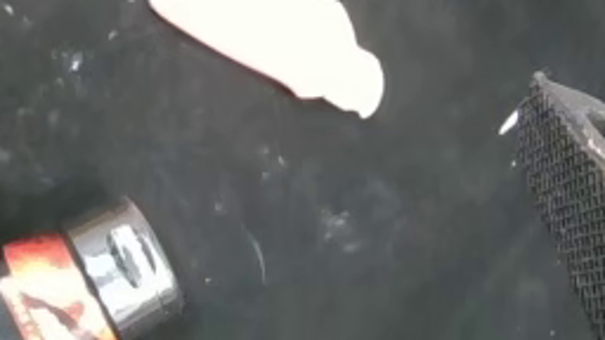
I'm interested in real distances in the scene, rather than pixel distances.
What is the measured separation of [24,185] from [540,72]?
0.961ft

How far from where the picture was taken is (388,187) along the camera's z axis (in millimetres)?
374

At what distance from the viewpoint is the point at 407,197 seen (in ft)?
1.239

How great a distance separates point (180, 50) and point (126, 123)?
47mm

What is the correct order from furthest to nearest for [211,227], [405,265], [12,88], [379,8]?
[379,8], [405,265], [211,227], [12,88]

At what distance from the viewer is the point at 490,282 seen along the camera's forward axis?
0.384 metres

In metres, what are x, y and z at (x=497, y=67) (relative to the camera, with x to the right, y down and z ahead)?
(0.103, -0.056, 0.433)

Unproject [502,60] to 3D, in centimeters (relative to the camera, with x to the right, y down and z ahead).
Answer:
(10.6, -6.0, 43.7)

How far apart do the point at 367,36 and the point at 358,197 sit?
0.088 meters

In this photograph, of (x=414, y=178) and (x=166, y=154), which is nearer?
(x=166, y=154)

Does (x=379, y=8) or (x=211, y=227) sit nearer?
(x=211, y=227)

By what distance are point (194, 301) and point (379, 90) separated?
0.434 feet

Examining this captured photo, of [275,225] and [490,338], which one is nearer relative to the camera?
[275,225]

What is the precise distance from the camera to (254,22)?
340mm

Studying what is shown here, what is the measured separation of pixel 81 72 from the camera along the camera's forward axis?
31.7cm

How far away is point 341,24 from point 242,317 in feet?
0.474

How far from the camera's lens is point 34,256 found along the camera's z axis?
0.247 m

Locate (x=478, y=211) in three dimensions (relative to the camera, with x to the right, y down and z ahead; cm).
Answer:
(8.4, 2.0, 39.5)

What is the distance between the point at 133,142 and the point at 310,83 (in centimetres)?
8.5

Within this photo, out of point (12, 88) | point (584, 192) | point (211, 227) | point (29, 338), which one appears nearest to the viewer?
point (584, 192)

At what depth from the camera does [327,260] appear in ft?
1.133

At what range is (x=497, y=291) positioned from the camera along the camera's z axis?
1.261 feet

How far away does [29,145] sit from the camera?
296 millimetres
